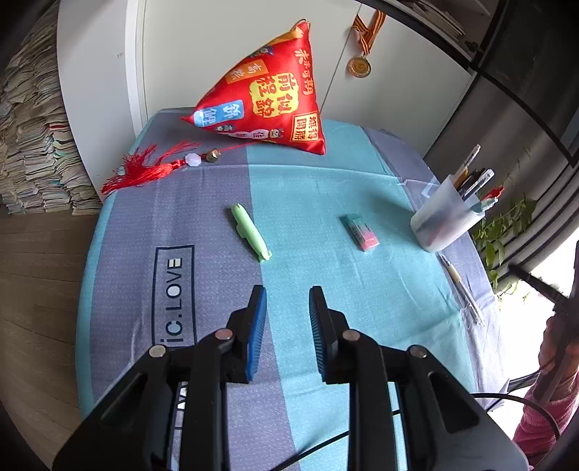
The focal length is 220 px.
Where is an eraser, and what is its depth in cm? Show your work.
Position in the image: (359, 226)
Endpoints: (350, 214), (371, 249)
Size in the image = √((371 - 350)² + (249 - 214)²) = 41 px
Actual size ≈ 4.8 cm
Depth = focal length × actual size / size in the image = 220 × 4.8 / 41 = 25.8 cm
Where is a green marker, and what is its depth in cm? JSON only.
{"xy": [251, 232], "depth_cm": 21.0}
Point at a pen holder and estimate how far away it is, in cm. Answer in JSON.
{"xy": [443, 217], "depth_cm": 23.5}
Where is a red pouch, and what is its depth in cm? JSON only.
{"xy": [267, 97], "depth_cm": 22.2}
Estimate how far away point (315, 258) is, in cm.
22.4
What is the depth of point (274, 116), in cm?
24.3
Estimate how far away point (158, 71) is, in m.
0.38
